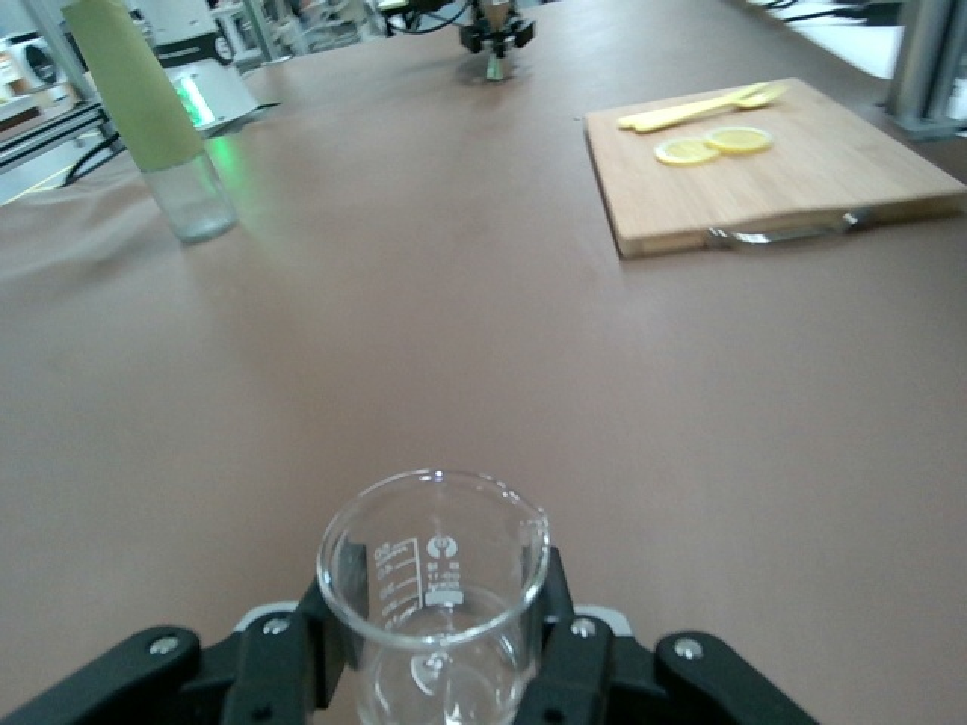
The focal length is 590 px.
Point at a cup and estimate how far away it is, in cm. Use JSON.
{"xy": [431, 565], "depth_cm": 18.3}
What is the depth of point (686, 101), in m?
0.649
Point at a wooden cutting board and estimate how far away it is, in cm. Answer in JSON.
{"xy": [831, 165], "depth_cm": 46.3}
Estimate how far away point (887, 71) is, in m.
0.655
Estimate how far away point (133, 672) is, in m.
0.098
